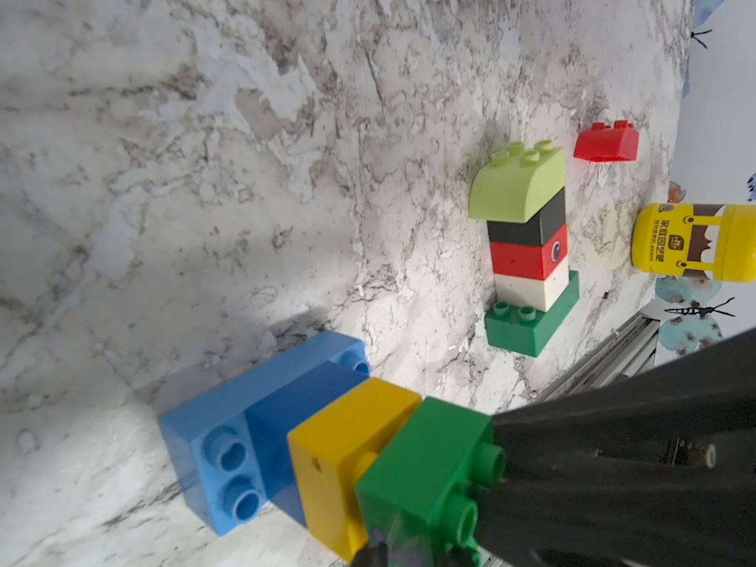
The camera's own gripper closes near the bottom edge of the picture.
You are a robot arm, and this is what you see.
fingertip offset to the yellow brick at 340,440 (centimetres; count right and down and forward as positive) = (-1, -2, +1)
